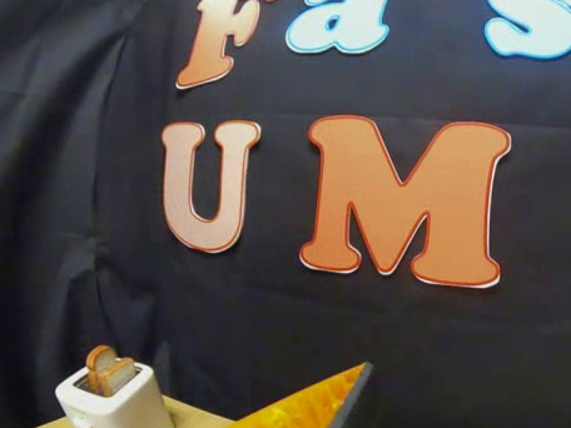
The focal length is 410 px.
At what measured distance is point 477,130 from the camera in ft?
1.968

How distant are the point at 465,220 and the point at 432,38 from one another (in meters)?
0.390

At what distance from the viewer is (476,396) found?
24.01 inches

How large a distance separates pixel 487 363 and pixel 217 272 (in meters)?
0.585

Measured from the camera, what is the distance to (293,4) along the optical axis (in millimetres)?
821

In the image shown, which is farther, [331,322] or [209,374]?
[209,374]

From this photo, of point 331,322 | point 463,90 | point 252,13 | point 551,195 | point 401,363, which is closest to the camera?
point 551,195

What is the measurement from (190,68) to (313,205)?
52.9 centimetres

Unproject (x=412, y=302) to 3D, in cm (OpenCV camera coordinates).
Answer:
(20.8, 17.5, 66.5)

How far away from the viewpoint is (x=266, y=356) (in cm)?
83.4

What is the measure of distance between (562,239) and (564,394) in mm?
331

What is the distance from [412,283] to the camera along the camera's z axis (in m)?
0.664

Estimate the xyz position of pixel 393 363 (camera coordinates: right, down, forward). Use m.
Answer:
(0.173, 0.312, 0.686)

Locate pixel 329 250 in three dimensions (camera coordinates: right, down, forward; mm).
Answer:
(79, 75, 740)

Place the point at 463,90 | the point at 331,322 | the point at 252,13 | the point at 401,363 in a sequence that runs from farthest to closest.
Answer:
the point at 252,13
the point at 331,322
the point at 401,363
the point at 463,90

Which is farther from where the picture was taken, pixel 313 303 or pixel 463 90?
pixel 313 303

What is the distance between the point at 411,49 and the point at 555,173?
36.9 cm

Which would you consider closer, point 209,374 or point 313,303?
point 313,303

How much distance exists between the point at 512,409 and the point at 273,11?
1.058m

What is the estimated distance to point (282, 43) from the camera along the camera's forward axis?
819 mm

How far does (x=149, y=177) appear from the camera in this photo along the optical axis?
40.03 inches

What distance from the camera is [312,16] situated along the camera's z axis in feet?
2.592

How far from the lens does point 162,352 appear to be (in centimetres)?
104.3
